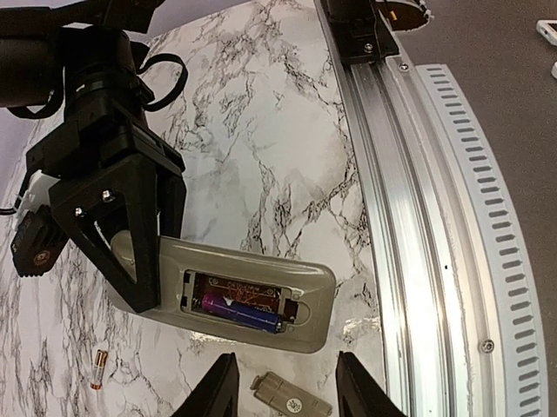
Input: If the photo were rotated 180 degrees, would the small gold-ended battery located at (101, 356) be to the right or left of the purple-wrapped cylindrical battery located at (258, 319)?
Output: right
Input: A vertical partition drawn in the image halfway between the small gold-ended battery located at (101, 356) and the purple-wrapped cylindrical battery located at (258, 319) splits the picture in two. Which part holds the purple-wrapped cylindrical battery located at (258, 319): left or right?
Output: right
Input: Moving straight from the camera at a steady speed, which of the purple-wrapped cylindrical battery located at (258, 319) or the small gold-ended battery located at (101, 356) would be reached later?
Output: the small gold-ended battery
Input: A gripper starting at the camera moves straight at a fixed speed. Which of the small gold-ended battery located at (101, 356) or the purple-wrapped cylindrical battery located at (258, 319) takes more time to reach?
Output: the small gold-ended battery
